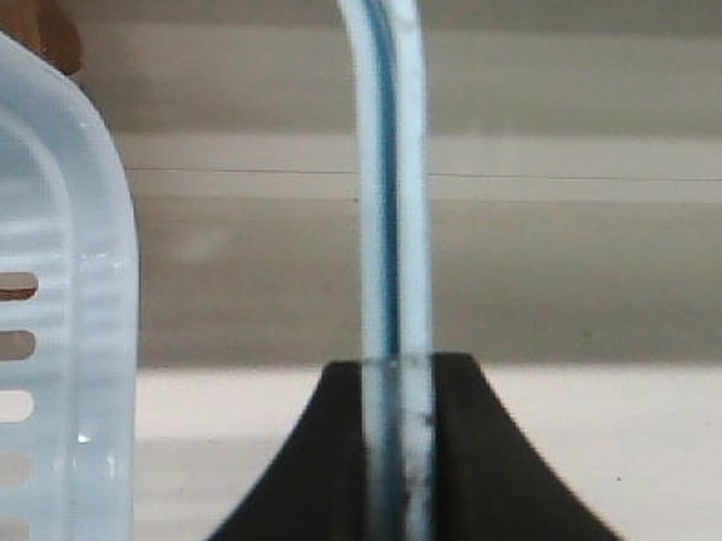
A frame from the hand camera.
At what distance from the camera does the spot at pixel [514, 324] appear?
The camera's distance to the spot at pixel [514, 324] comes out to 49.4 centimeters.
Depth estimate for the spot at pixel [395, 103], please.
The spot at pixel [395, 103] is at a depth of 11.0 centimeters.
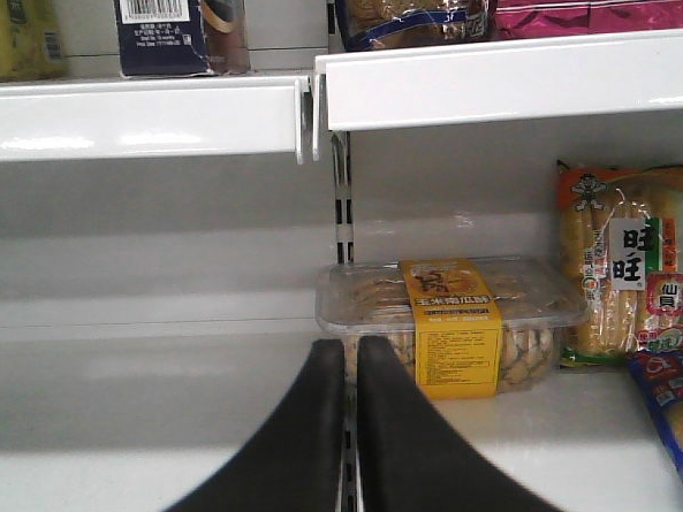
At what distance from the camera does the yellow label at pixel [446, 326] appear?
The camera's distance to the yellow label at pixel [446, 326] comes out to 47.7 centimeters.
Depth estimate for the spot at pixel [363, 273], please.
The spot at pixel [363, 273] is at a depth of 59.8 centimeters.
